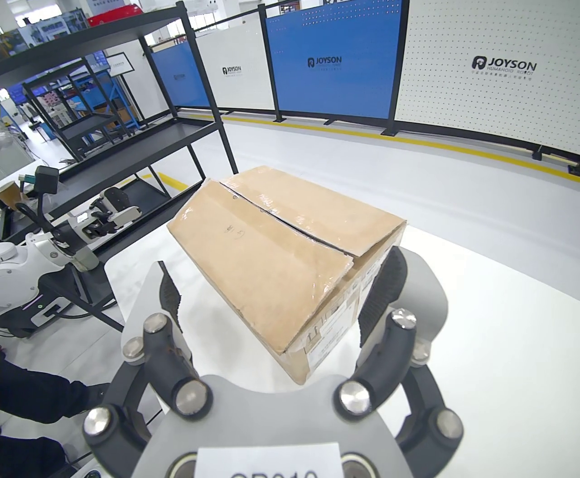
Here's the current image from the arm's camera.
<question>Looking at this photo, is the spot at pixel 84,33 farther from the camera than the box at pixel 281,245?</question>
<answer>Yes</answer>
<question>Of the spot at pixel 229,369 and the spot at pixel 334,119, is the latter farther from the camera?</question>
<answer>Yes</answer>
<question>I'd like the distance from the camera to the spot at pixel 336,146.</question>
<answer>It's 2.004 metres away.</answer>
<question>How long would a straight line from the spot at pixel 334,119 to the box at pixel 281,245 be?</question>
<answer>My estimate is 2.551 metres.</answer>
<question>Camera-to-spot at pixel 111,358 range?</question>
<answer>I'd estimate 1.016 metres.</answer>
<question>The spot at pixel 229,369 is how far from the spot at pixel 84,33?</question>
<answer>I get 0.829 metres.</answer>
